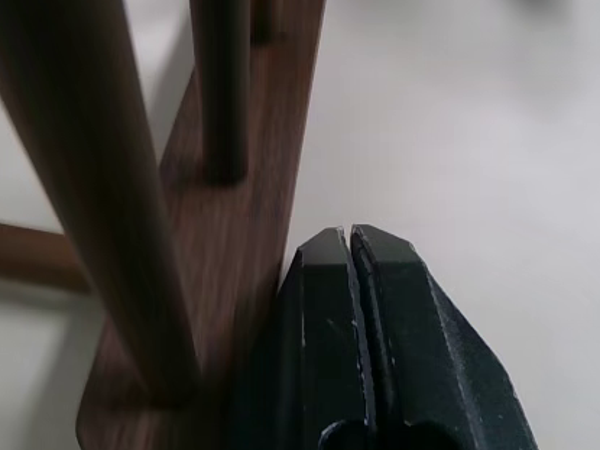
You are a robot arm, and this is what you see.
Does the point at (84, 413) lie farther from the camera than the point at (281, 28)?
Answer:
No
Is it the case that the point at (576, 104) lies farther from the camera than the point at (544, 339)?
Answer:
Yes
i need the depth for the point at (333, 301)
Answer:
2.8 inches
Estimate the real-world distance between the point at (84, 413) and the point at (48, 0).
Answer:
2.4 inches
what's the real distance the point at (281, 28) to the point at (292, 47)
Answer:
0.2 inches
